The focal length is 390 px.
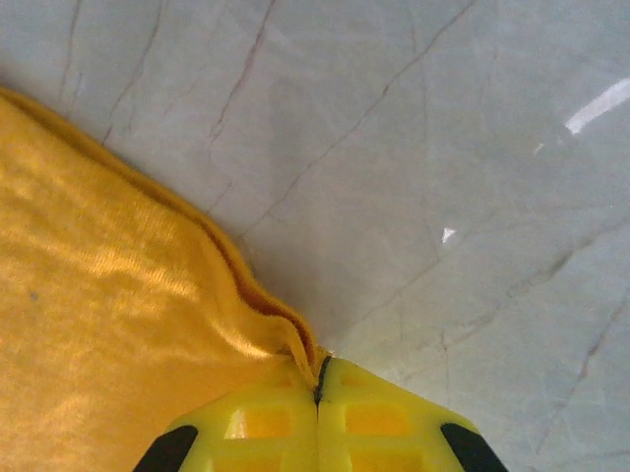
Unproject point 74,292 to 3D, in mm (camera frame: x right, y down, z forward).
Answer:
(-57, 13, 92)

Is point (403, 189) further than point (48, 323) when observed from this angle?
No

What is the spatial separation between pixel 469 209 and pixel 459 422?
0.119 feet

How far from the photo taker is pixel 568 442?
0.328 feet

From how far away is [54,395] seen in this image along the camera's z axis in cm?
11.9

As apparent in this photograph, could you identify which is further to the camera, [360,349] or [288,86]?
[360,349]

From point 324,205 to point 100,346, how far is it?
2.93 inches

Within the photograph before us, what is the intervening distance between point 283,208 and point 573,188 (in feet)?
0.162

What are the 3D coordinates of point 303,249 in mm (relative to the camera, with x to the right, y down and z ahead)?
(-1, 2, 78)

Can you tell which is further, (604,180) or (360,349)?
(360,349)

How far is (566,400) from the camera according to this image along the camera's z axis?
0.300ft

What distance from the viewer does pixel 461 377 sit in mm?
93

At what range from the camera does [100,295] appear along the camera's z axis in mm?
90

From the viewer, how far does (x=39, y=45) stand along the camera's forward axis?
63 millimetres

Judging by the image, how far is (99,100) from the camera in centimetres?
6.7

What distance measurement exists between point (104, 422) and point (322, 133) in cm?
11.8

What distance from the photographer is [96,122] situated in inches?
2.75

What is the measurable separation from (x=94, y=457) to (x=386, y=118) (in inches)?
6.03

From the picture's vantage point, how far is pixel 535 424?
98 mm

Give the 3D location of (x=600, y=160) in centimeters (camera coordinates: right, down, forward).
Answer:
(4.5, -1.2, 5.9)
